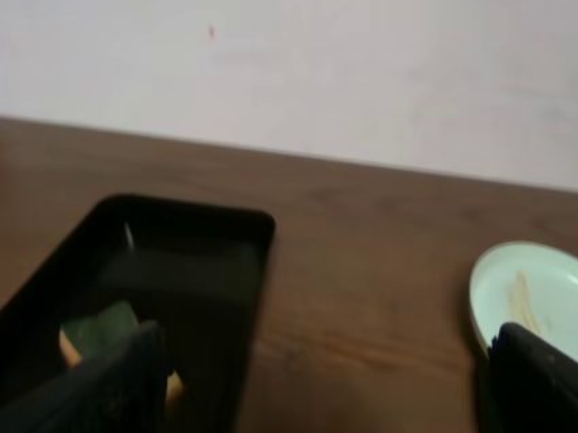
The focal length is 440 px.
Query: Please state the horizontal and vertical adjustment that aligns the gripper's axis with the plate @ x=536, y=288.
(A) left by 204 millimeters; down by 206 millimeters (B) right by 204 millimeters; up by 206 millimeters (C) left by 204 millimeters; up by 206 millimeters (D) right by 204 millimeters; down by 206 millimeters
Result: D
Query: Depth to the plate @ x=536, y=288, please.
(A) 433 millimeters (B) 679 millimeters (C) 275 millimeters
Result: A
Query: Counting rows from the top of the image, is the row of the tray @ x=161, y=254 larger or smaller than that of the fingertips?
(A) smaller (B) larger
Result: A
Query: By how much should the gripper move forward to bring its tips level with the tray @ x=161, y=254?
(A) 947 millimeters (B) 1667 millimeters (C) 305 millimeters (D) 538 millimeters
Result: C
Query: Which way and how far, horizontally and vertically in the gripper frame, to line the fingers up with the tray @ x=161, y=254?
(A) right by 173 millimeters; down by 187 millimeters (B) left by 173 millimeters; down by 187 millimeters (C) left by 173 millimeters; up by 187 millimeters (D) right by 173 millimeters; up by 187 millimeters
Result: B
